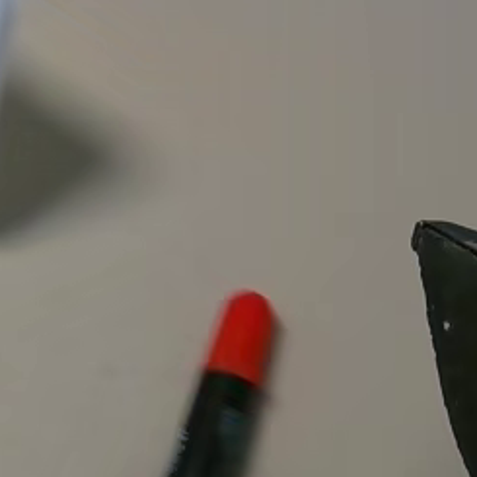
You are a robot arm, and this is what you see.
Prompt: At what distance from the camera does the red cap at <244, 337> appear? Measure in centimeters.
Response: Depth: 22.3 centimeters.

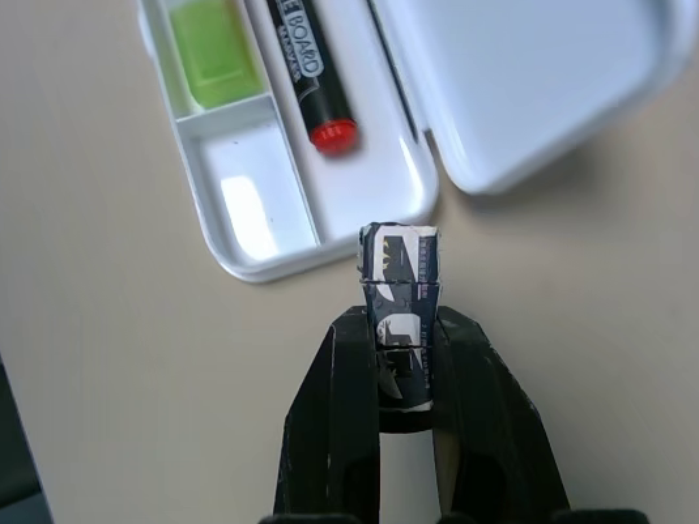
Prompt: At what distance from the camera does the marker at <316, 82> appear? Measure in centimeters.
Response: Depth: 18.5 centimeters.

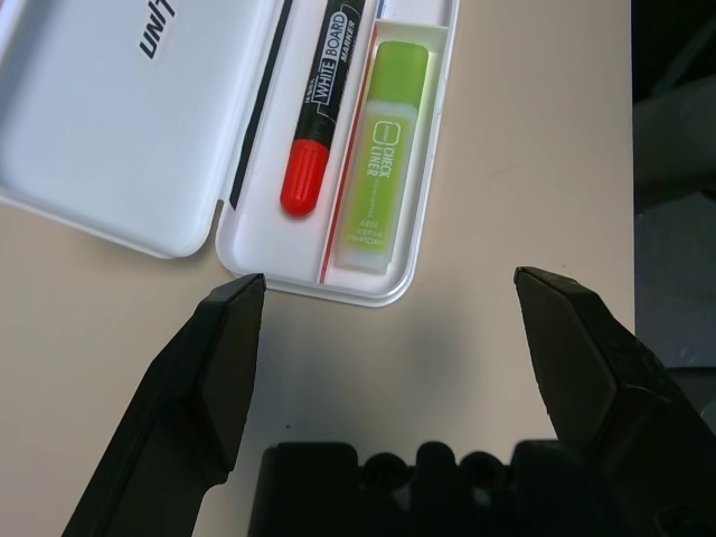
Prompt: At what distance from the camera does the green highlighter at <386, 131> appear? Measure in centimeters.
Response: Depth: 20.3 centimeters.

